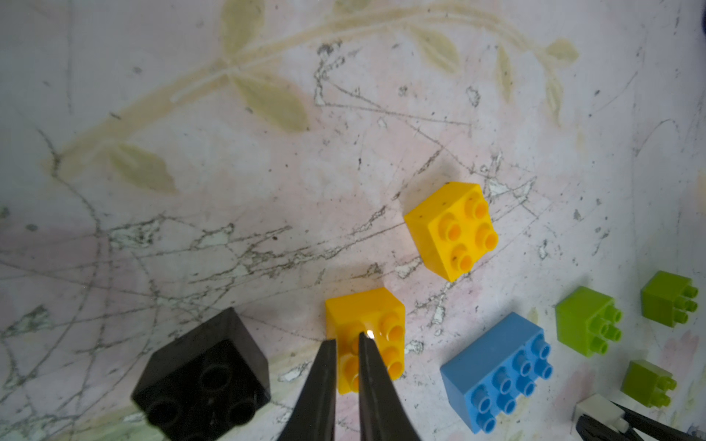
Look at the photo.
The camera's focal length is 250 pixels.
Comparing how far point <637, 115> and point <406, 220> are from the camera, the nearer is point <406, 220>.
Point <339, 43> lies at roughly 9.7 cm from the camera.
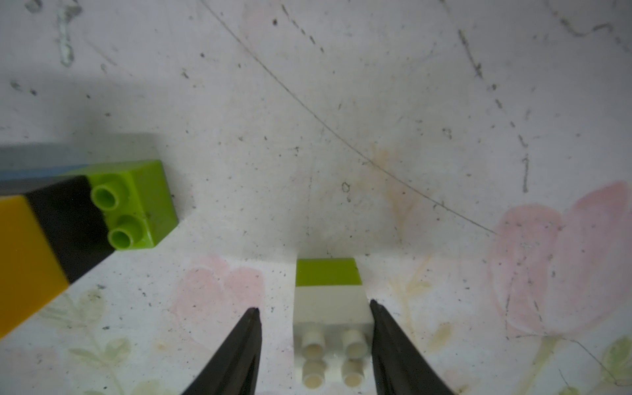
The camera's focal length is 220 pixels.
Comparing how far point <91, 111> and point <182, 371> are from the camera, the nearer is point <91, 111>.
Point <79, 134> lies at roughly 9.6 cm from the camera.
